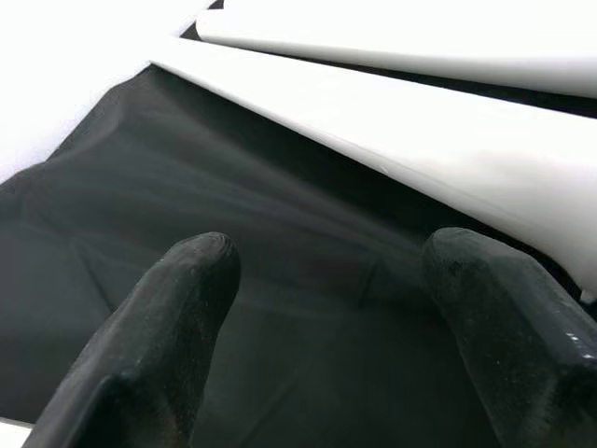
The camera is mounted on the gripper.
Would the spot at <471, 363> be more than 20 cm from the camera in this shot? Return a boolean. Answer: false
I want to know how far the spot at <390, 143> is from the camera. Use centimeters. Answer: It's about 12.9 cm away.
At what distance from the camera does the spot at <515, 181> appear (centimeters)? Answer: Roughly 10.0 cm from the viewpoint.
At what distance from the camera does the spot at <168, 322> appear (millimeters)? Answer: About 61 mm from the camera.
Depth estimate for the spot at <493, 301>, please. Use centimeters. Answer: I'd estimate 6.7 cm.
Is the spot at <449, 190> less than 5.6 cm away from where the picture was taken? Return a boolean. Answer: false
